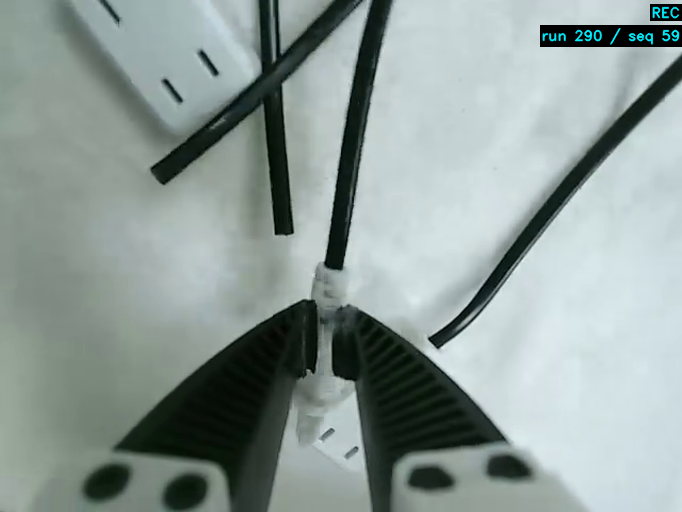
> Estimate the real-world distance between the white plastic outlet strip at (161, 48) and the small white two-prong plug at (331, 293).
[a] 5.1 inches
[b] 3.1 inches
[b] 3.1 inches
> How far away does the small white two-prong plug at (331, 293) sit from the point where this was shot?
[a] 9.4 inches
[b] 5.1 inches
[b] 5.1 inches
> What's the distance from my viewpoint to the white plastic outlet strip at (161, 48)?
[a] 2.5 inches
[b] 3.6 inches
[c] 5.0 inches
[c] 5.0 inches
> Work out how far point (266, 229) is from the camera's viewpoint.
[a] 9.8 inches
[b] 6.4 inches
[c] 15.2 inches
[b] 6.4 inches
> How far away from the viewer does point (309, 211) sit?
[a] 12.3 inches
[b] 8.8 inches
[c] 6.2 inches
[c] 6.2 inches
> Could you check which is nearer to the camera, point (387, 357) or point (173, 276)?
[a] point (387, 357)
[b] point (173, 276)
[a] point (387, 357)
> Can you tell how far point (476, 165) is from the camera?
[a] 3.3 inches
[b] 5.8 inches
[b] 5.8 inches
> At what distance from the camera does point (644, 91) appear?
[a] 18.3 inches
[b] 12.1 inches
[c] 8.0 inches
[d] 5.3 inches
[d] 5.3 inches
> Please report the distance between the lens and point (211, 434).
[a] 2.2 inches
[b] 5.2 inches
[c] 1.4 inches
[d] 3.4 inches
[d] 3.4 inches
